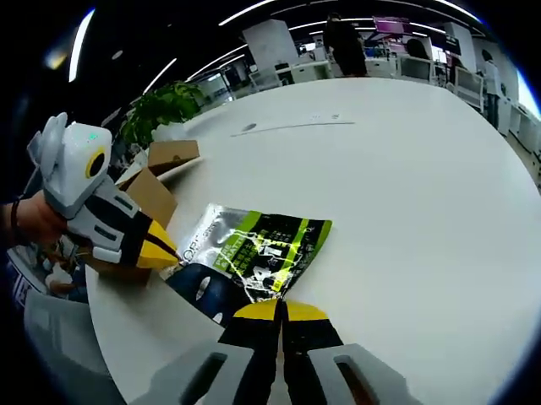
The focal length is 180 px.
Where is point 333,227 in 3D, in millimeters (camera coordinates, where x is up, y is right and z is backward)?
(-9, 49, -154)

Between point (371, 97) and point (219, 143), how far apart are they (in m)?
0.42

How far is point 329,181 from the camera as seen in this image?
19.2 cm

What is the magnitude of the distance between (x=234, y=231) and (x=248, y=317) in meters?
0.11

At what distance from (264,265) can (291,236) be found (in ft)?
0.11

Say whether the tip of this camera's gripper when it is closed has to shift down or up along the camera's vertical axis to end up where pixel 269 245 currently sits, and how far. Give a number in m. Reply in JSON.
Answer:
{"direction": "up", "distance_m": 0.030}

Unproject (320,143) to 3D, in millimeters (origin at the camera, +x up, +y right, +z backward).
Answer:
(114, 64, -252)

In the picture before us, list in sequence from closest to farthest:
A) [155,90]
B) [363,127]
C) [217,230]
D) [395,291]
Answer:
[395,291] < [217,230] < [363,127] < [155,90]

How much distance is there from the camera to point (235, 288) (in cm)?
13.9

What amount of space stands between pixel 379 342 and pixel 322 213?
12.3cm

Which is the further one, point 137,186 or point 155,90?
point 155,90

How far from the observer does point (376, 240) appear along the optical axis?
13.1 cm

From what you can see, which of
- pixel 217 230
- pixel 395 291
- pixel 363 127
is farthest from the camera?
pixel 363 127

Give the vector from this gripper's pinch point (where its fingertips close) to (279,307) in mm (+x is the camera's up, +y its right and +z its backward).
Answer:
(-2, -11, 25)

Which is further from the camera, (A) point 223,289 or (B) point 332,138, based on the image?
(B) point 332,138

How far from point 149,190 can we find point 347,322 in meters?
0.29

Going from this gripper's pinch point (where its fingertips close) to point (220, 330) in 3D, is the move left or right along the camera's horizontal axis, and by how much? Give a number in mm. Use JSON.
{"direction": "left", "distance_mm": 60}

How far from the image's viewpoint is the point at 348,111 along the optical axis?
0.31 m

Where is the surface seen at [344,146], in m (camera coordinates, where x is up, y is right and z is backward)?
(0.101, 0.093, -0.228)

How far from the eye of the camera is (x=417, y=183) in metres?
0.15

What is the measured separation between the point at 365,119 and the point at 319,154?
0.15 metres

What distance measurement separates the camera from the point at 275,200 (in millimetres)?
200

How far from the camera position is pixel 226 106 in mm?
849

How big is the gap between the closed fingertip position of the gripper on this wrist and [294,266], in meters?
0.02

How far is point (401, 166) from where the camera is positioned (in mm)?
171

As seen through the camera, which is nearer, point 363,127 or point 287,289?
point 287,289

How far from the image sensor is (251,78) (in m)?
2.44
